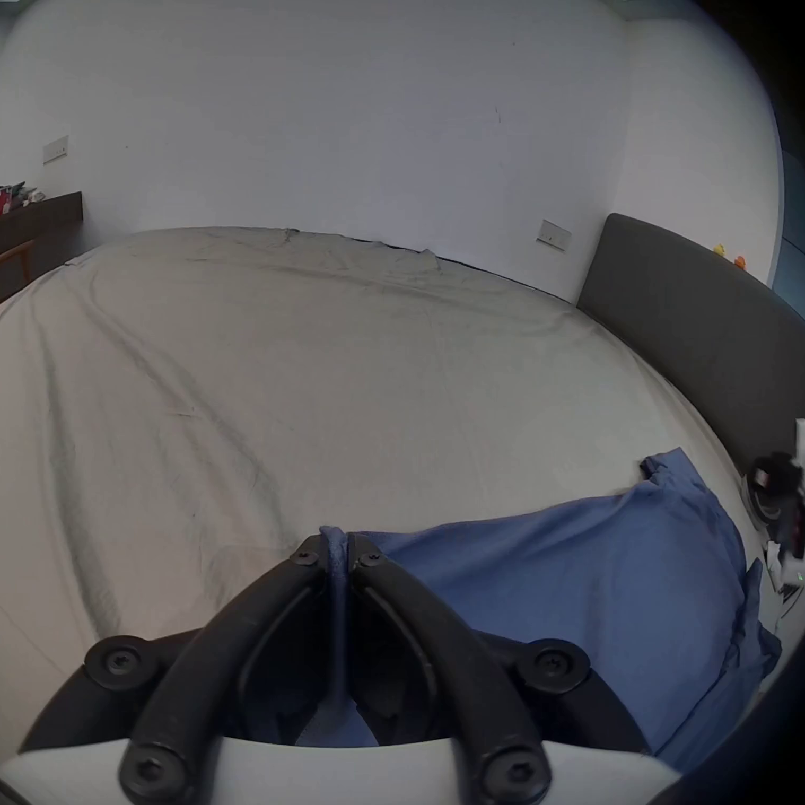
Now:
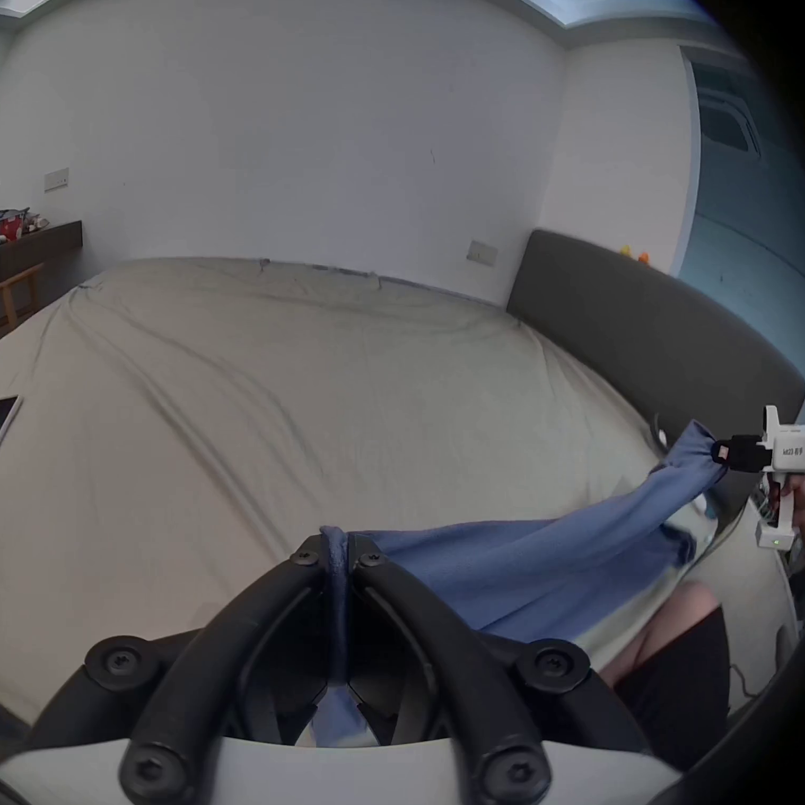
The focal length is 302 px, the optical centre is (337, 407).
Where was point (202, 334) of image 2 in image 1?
[172, 329]
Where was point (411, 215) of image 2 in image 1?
[473, 183]
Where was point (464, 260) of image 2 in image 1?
[533, 243]
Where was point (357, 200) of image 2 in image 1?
[408, 160]
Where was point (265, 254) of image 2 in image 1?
[293, 223]
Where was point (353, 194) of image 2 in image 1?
[403, 153]
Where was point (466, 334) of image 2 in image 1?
[557, 339]
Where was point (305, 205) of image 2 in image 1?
[343, 164]
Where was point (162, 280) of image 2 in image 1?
[156, 252]
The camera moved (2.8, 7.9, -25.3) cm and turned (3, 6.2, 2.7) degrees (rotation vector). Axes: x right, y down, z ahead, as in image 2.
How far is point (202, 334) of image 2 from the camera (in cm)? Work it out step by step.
Same point in image 1: (172, 329)
Lens distortion: too large to triangulate
Depth by eye ≈ 57.2 cm
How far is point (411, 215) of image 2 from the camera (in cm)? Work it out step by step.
Same point in image 1: (473, 183)
Lens distortion: too large to triangulate
Depth by eye ≈ 117.6 cm
